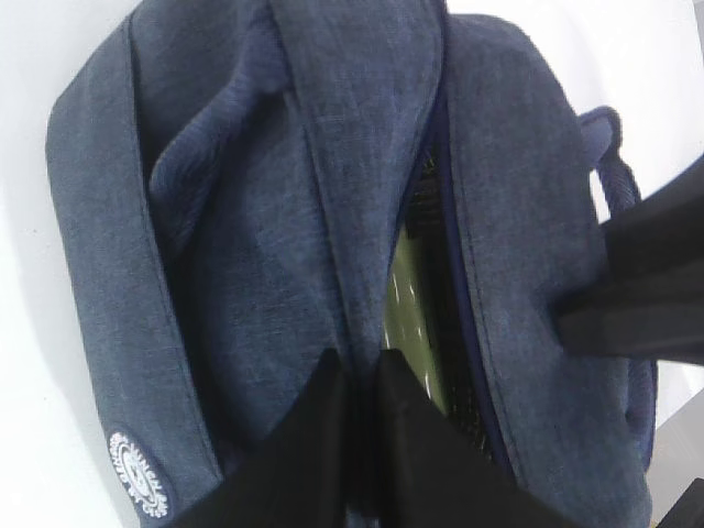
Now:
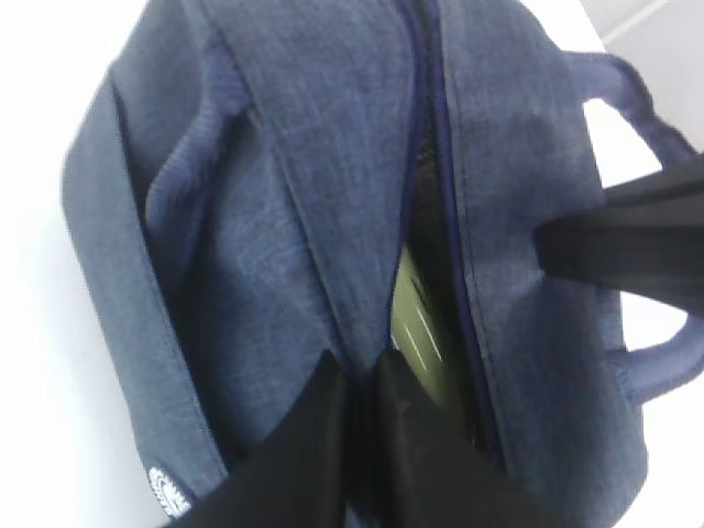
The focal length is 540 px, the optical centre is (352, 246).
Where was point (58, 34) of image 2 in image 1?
out of view
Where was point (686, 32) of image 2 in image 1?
out of view
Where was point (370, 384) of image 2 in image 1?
on the gripper
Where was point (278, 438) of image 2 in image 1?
on the gripper
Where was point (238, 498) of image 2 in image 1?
on the gripper
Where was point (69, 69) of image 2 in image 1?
out of view
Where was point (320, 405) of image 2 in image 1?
on the gripper
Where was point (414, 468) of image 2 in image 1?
on the gripper
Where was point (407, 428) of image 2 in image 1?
on the gripper
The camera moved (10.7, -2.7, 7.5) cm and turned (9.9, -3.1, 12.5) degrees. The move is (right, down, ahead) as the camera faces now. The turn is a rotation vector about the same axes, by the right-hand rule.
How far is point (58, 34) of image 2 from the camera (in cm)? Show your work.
In image 1: out of view, so can't triangulate
Estimated depth ≈ 29.9 cm
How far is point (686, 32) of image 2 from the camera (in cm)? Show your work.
In image 1: out of view, so can't triangulate
Estimated depth ≈ 75.3 cm
